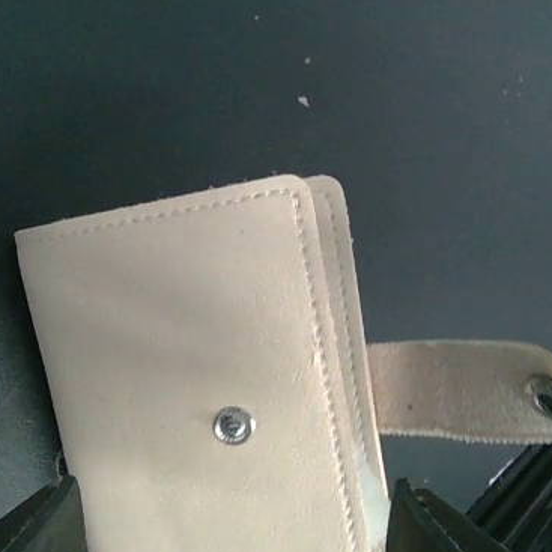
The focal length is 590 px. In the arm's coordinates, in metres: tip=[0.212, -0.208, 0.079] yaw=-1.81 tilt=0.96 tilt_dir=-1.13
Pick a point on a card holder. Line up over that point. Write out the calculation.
Card holder: pixel (223, 397)
Where the gripper would land: (20, 465)
Gap right in the picture ≈ 0.022 m
Gap up in the picture ≈ 0.018 m
Picture right, in the arm's axes = (cos(yaw), sin(yaw)) = (cos(-1.81), sin(-1.81)) = (-0.237, -0.972)
Picture up, in the arm's axes = (-sin(yaw), cos(yaw)) = (0.972, -0.237)
Move = gap right × picture right + gap up × picture up = 0.022 × (-0.237, -0.972) + 0.018 × (0.972, -0.237) = (0.012, -0.026) m
Target = tip + move = (0.212, -0.208) + (0.012, -0.026) = (0.224, -0.234) m
Distance to move = √(0.012² + (-0.026)²) = 0.029 m
Lined up already (within 0.02 m)? 0.029 ≥ 0.02, so no
